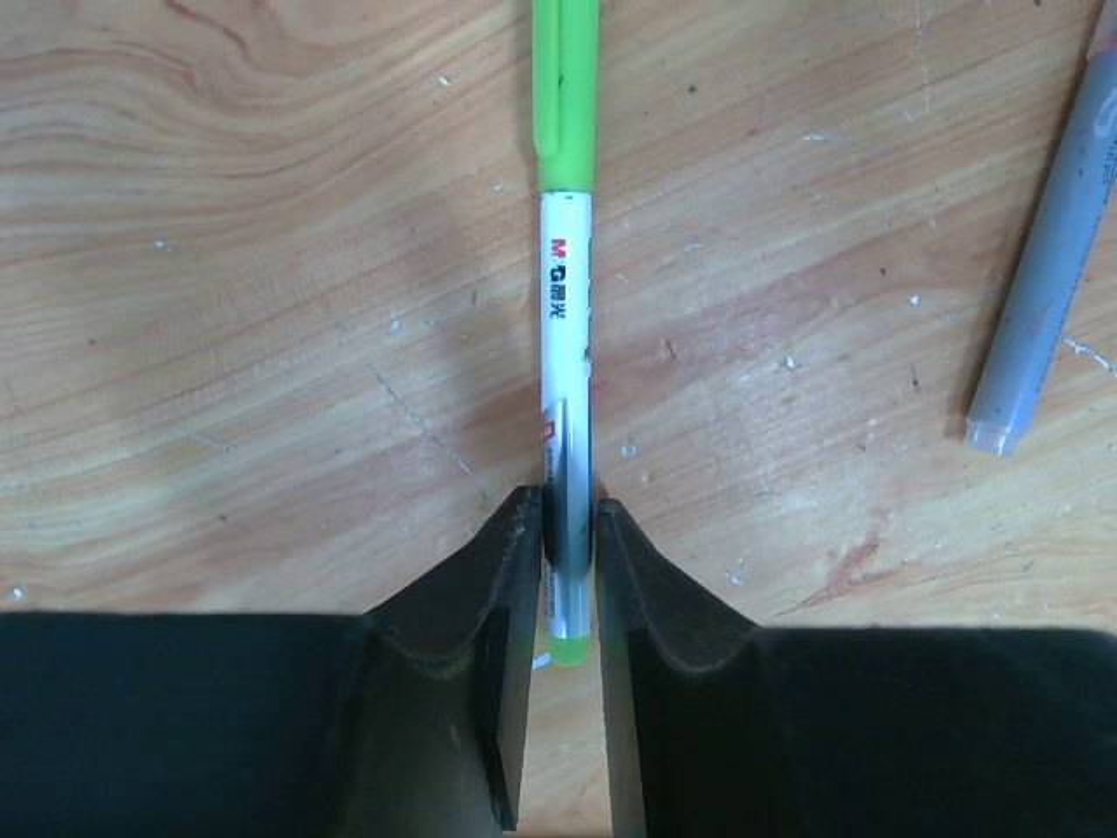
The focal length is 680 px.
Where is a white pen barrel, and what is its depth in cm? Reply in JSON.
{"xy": [568, 210], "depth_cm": 13.2}
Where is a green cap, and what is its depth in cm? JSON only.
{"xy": [564, 166], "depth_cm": 12.9}
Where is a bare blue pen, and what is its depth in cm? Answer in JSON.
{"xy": [1079, 182], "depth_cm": 13.2}
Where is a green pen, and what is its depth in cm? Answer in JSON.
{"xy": [552, 74], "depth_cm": 12.5}
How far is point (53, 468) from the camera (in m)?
0.146
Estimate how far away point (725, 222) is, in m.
0.140
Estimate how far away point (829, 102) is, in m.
0.136
